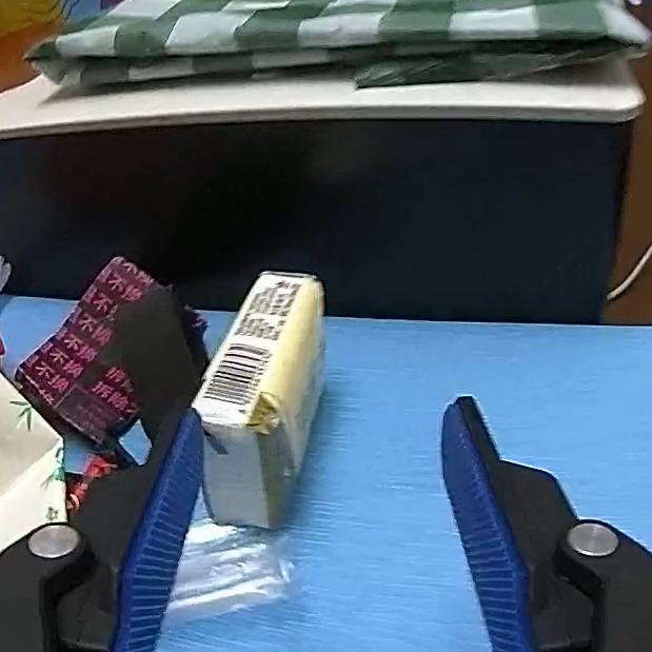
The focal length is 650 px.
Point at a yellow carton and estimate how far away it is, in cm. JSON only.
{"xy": [269, 394], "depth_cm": 18.5}
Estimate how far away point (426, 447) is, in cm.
22.3
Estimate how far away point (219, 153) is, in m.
0.250
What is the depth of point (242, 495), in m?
0.192
